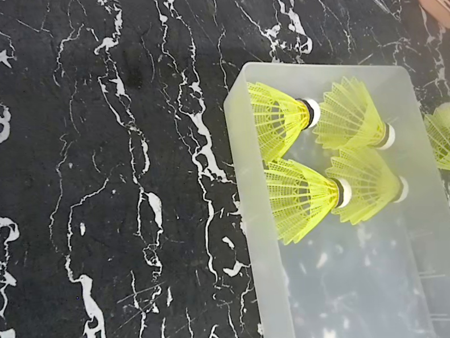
[request] Dragging the pinched shuttlecock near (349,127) to the right in the image: toward the centre or away from the centre?
[reply] away from the centre
[request] Measuring sideways from the frosted translucent storage box near (364,293), which edge of the frame, left or right, could a ruler reach only in the longest distance?
[reply] left
[request] If this photo were printed on thin paper and viewed from the front, which side would the frosted translucent storage box near (364,293) be on, right or left?
[reply] right
